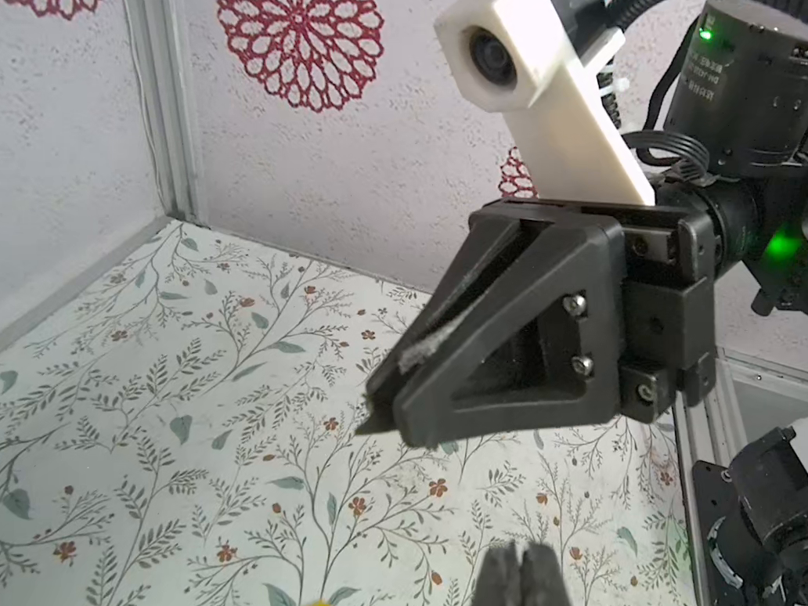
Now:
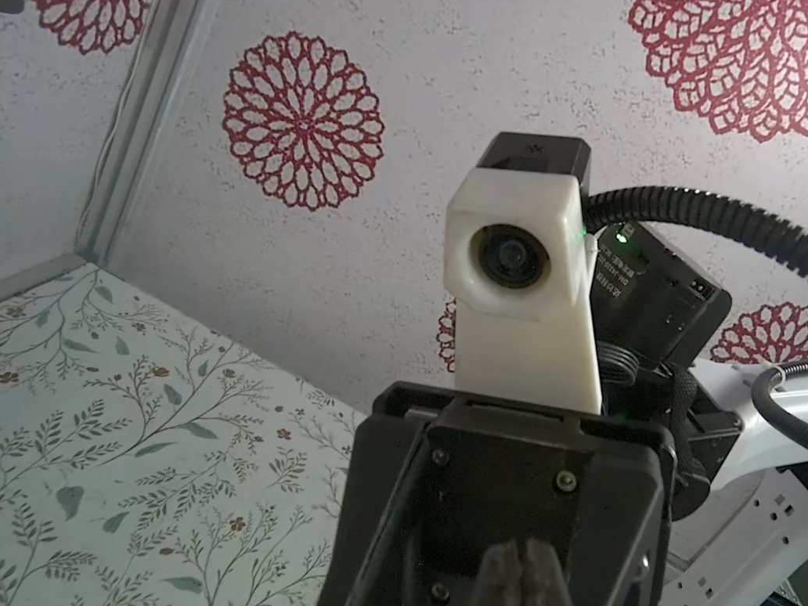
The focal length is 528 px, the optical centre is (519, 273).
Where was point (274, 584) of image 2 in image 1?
[370, 472]
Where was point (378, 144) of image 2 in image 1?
[374, 10]
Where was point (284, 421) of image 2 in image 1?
[367, 323]
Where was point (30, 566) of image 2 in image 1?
[155, 487]
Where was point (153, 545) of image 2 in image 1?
[256, 454]
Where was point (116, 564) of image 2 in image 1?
[226, 474]
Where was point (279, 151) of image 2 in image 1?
[287, 56]
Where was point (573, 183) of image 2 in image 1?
moved
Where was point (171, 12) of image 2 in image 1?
out of view
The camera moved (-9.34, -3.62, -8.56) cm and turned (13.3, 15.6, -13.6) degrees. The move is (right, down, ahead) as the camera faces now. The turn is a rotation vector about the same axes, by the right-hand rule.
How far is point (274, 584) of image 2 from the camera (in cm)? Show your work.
In image 1: (370, 472)
Lens distortion: small, but non-square pixels can throw off triangulation
Depth ≈ 48.6 cm
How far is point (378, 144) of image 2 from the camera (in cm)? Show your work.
In image 1: (374, 10)
Lens distortion: small, but non-square pixels can throw off triangulation
Depth ≈ 69.2 cm
